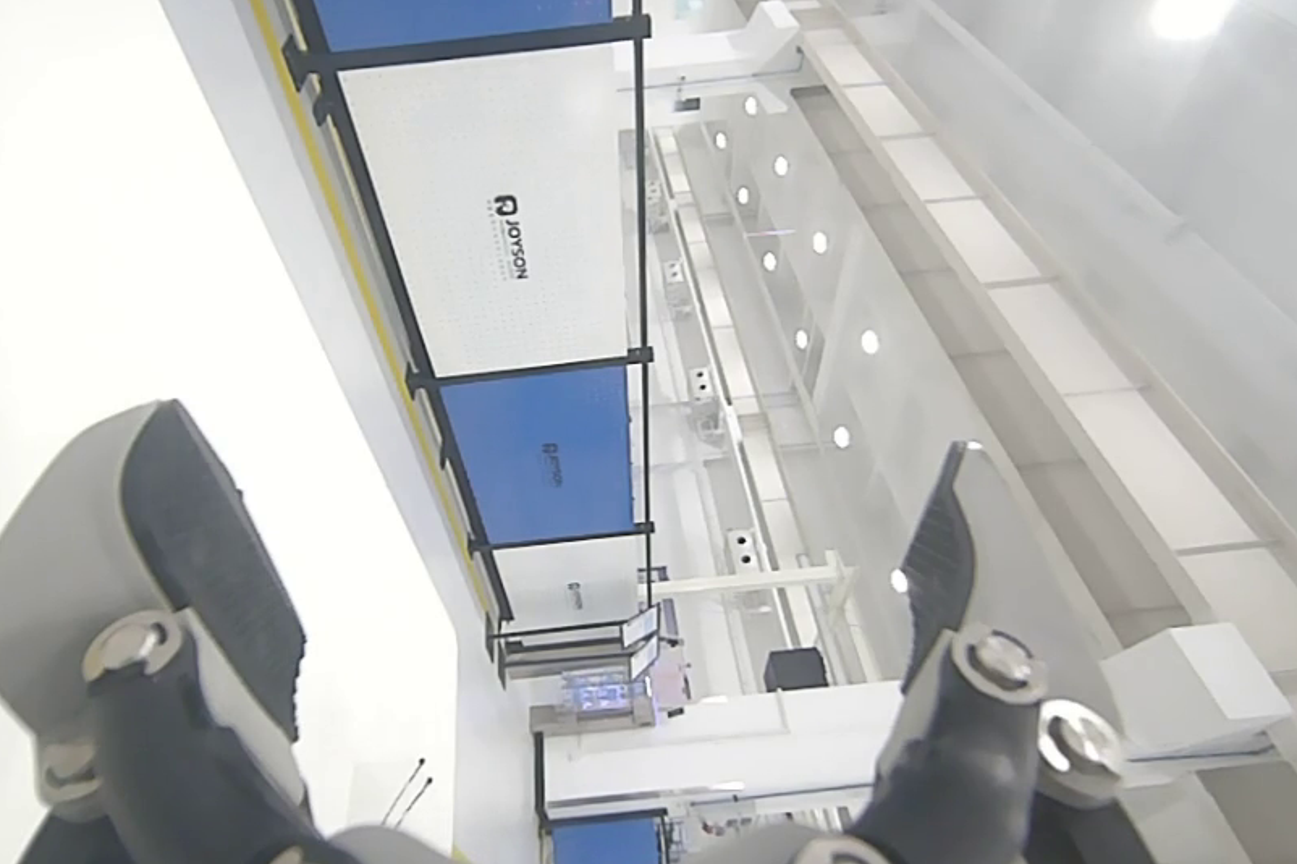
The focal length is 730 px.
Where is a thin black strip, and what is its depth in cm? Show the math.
Position in the image: (615, 29)
Edges: (306, 64), (650, 25)
Apparent size = sqrt((650 - 306)**2 + (64 - 25)**2) = 346 px
Real size ~ 89.1 cm
Distance from the camera = focal length * real size / apparent size = 730 * 89.1 / 346 = 188.0 cm
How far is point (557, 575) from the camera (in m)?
3.80
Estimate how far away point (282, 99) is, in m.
2.01
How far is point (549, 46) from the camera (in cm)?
185.7
